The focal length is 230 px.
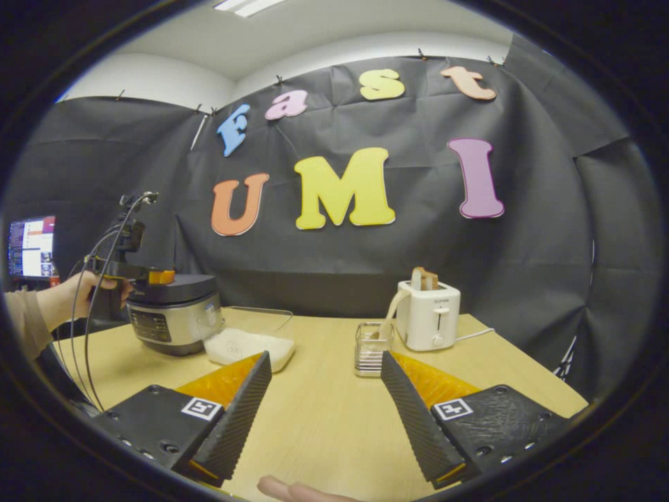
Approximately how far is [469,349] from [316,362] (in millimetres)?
367

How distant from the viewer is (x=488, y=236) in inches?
23.66

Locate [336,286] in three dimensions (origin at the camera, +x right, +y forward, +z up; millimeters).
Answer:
(10, 762, -132)

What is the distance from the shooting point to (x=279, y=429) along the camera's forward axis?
21.2 centimetres

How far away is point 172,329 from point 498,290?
92.4cm

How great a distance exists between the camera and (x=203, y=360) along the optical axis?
1.327ft

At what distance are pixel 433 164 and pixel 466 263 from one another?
0.372 metres

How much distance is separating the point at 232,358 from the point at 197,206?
0.922m

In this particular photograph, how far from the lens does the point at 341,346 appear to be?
20.94 inches

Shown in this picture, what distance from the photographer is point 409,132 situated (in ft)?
2.271

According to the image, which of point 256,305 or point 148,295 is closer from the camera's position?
point 148,295

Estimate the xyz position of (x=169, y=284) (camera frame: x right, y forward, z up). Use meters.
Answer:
(-0.366, 0.410, -0.074)

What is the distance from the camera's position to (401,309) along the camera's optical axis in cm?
57.1

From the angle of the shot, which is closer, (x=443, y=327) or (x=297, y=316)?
(x=443, y=327)

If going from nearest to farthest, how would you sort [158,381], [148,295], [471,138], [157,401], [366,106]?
[157,401] → [158,381] → [148,295] → [471,138] → [366,106]

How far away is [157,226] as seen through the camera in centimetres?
92.1

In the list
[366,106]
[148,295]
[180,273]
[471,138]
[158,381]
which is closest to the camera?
[158,381]

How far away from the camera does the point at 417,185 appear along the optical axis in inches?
26.43

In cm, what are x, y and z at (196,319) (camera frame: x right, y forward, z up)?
(-31.1, 42.7, -16.9)

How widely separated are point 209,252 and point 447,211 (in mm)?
978

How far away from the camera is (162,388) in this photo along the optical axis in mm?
60

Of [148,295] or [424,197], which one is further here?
[424,197]

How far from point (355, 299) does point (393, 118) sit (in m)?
0.769
